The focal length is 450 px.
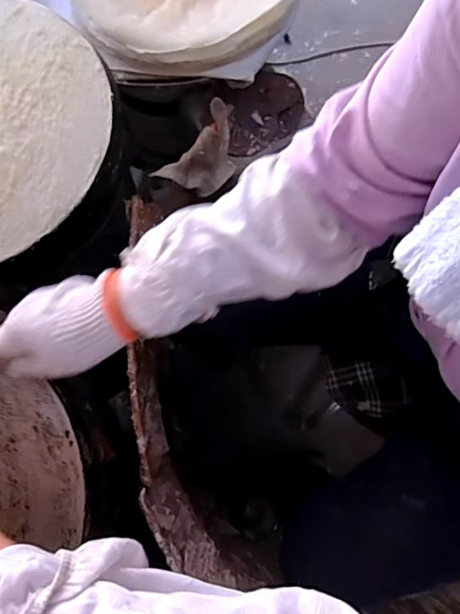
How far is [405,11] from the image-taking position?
137.6cm

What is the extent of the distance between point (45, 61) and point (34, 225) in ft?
0.702

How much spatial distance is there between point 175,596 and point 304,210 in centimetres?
27.3

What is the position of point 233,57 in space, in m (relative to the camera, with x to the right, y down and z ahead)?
(0.000, -0.390, 0.702)

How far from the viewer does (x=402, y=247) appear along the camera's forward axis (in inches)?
10.52

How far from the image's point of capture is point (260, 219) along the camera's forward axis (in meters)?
0.342

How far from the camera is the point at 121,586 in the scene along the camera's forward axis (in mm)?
263

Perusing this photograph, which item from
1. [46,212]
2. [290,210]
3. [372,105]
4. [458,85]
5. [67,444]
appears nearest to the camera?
[458,85]

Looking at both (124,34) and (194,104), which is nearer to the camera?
(124,34)

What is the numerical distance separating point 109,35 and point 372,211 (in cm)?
58.3

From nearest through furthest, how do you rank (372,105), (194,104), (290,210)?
1. (372,105)
2. (290,210)
3. (194,104)

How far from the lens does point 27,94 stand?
1.707 ft

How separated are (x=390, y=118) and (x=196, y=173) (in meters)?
0.510

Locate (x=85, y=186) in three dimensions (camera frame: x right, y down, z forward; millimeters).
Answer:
(-169, -139, 502)

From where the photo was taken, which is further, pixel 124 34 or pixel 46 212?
pixel 124 34

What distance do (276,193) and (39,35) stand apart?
42.7 cm

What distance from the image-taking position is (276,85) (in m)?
0.818

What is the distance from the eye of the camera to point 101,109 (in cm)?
52.3

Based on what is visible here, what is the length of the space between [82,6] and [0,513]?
2.358 feet

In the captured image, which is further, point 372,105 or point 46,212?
point 46,212

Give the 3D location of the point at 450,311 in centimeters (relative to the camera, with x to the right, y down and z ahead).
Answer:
(11.0, 0.2, 23.9)

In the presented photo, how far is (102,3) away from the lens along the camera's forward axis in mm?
684

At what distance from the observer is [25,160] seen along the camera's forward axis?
501 millimetres
